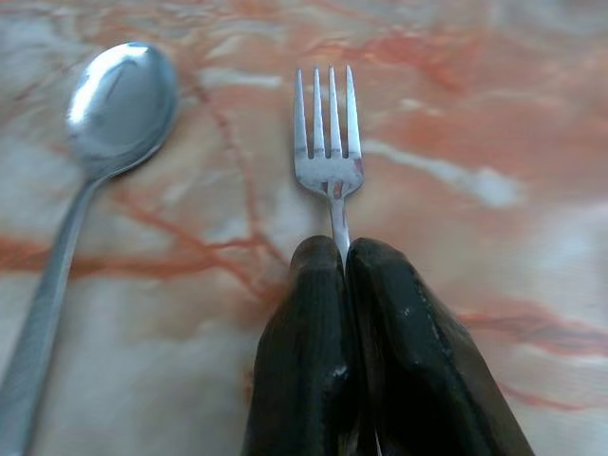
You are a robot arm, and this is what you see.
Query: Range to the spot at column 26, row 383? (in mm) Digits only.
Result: 97
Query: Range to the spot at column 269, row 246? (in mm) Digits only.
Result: 119
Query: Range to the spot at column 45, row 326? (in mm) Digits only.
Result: 105
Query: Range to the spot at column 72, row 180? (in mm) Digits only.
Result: 137
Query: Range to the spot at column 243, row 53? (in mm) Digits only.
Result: 177
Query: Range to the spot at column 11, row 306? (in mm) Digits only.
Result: 110
